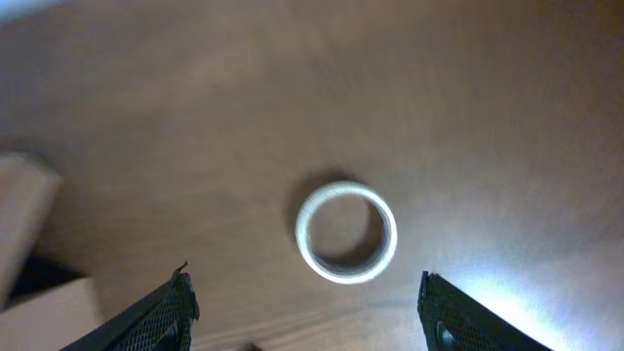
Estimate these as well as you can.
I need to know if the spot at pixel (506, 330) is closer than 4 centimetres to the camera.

No

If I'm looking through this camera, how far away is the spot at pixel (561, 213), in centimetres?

Roughly 30.1 centimetres from the viewpoint.

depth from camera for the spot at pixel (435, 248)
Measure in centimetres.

Its depth is about 30.6 centimetres.

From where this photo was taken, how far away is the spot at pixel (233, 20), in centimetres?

About 31.0 centimetres from the camera.

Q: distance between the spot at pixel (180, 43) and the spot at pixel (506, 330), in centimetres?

The distance is about 34.1 centimetres.

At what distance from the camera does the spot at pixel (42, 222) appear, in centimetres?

I'd estimate 32.3 centimetres.

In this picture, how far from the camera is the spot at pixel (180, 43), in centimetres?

I'd say 31.3 centimetres.

